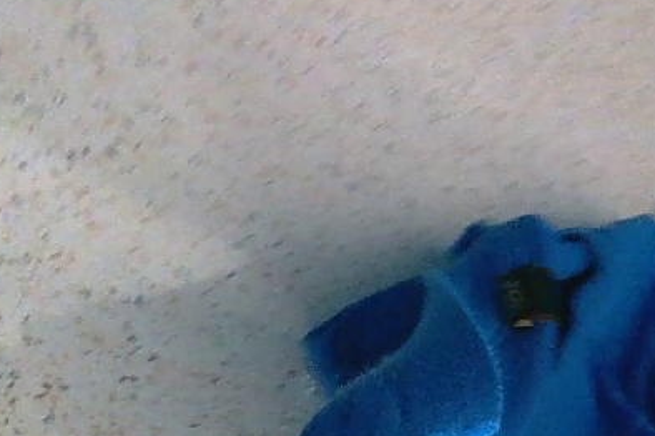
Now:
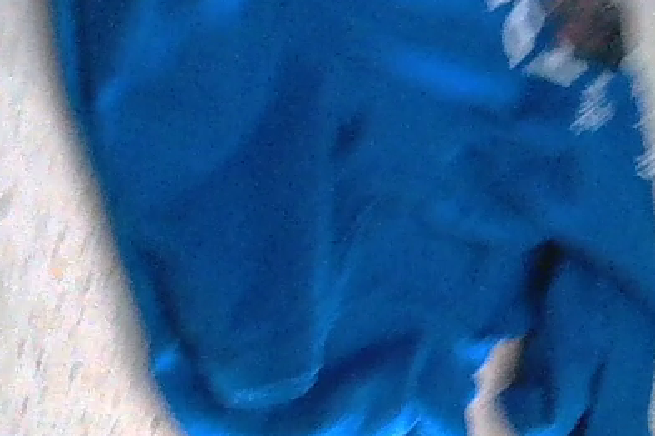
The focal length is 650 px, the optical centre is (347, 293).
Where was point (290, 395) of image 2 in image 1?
out of view
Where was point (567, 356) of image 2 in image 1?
out of view
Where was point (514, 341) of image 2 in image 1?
out of view
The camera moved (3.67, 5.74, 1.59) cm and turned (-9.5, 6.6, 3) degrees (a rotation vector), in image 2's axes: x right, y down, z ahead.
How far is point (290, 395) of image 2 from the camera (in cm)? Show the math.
Same point in image 1: out of view, so can't triangulate
Depth ≈ 24.7 cm
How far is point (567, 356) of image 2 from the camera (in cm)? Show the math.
Same point in image 1: out of view, so can't triangulate
Depth ≈ 36.8 cm
